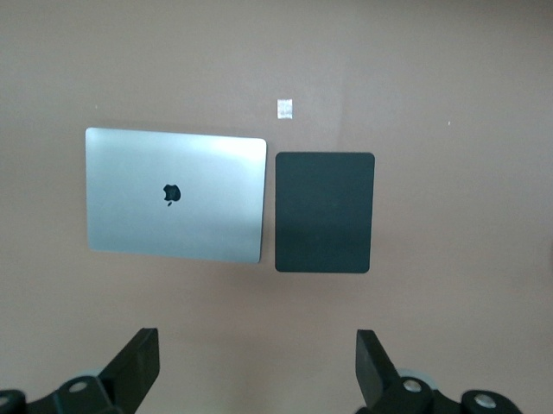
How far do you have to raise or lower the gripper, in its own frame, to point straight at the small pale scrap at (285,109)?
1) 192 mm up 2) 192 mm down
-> 1)
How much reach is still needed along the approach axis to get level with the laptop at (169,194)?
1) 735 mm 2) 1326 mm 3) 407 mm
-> 3)
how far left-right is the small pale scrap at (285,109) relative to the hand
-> 20 mm to the right
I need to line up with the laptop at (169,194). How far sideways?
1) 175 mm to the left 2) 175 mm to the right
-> 1)
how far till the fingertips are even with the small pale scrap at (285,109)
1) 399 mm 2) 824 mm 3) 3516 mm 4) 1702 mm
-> 1)
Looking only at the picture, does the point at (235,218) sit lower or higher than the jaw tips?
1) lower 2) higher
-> 2)
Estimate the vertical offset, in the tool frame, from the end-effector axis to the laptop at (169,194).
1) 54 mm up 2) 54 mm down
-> 1)
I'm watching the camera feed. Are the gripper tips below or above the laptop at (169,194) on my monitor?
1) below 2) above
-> 1)
